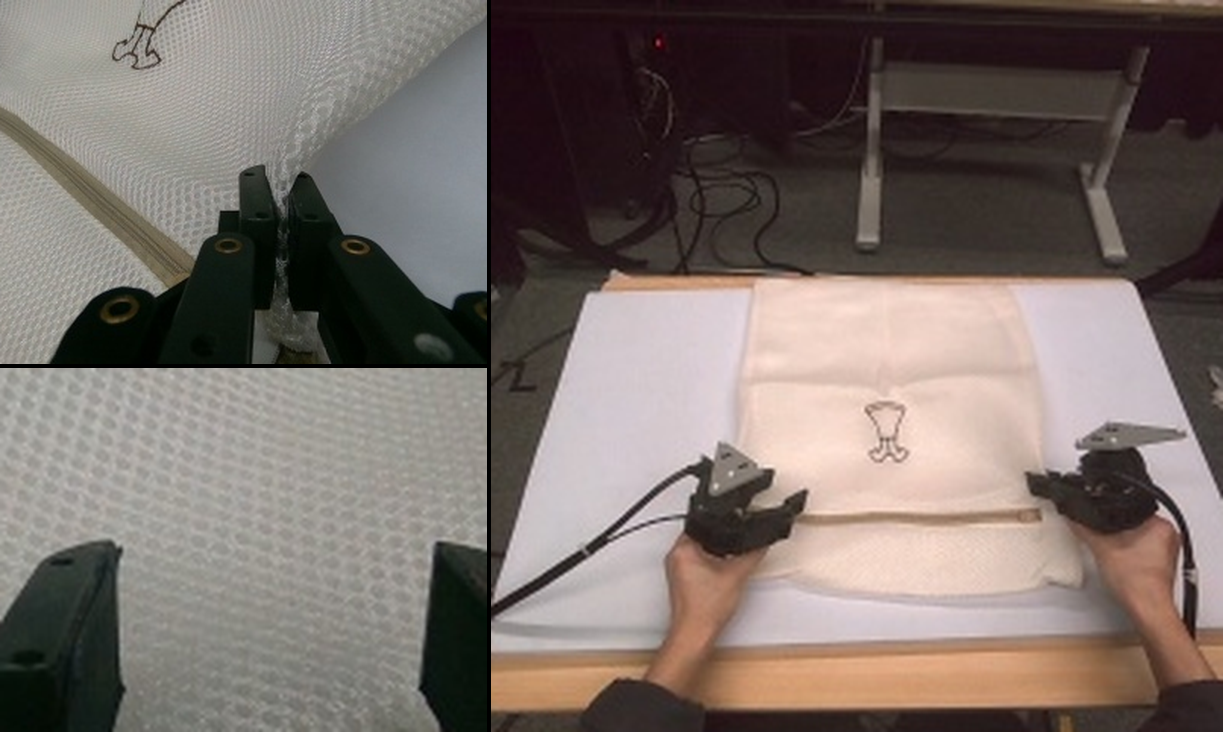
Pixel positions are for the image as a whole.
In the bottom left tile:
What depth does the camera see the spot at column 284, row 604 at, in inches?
The camera is 5.2 inches from the spot at column 284, row 604.
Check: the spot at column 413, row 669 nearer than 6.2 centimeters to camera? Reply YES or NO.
NO
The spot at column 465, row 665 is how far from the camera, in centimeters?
The depth is 9.1 centimeters.
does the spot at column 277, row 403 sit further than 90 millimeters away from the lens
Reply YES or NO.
YES
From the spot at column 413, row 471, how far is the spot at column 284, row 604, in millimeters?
About 52 millimeters.
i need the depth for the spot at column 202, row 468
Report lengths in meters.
Approximately 0.159 meters.
